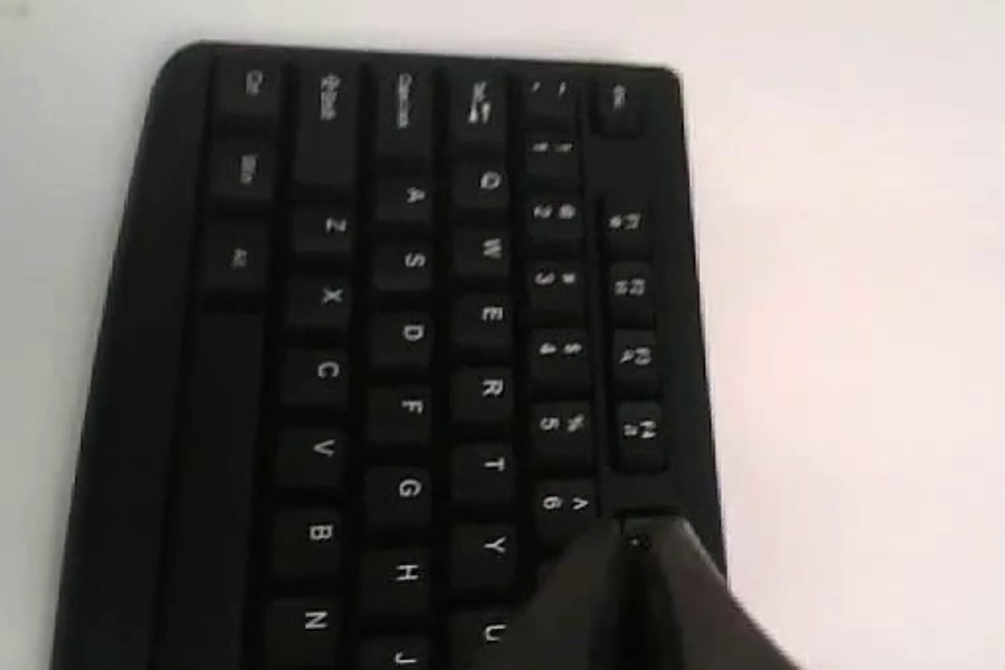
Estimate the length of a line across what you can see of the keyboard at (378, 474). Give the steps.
True size ≈ 14.5 cm
Edge pixels: (80, 459), (715, 492)
Apparent size = sqrt((715 - 80)^2 + (492 - 459)^2) = 636 px
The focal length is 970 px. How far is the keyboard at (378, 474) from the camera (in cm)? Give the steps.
Depth = focal length * true size / apparent size = 970 * 14.5 / 636 = 22.1 cm
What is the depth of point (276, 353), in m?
0.228
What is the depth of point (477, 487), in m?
0.222
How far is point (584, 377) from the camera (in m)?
0.236
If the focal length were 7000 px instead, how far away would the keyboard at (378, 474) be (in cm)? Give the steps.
Depth = focal length * true size / apparent size = 7000 * 14.5 / 636 = 159.6 cm
